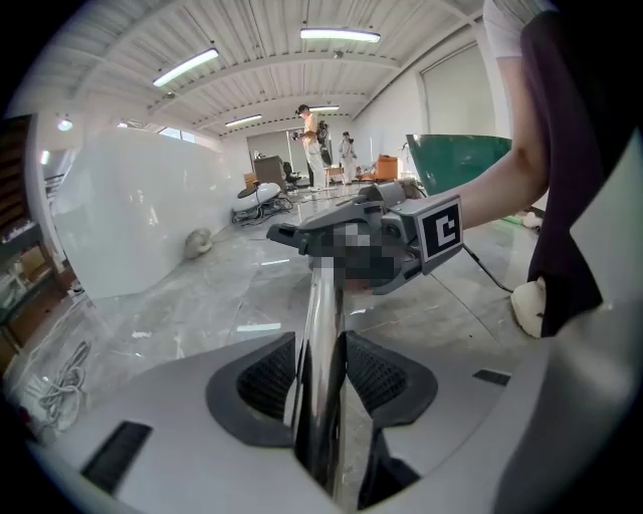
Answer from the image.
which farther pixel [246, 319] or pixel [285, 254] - Pixel [285, 254].
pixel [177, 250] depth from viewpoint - 19.7 inches.
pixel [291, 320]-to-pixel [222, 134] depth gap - 151.0 inches.
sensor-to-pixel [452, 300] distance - 8.6 inches.
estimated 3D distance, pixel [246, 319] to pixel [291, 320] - 3.3 inches.
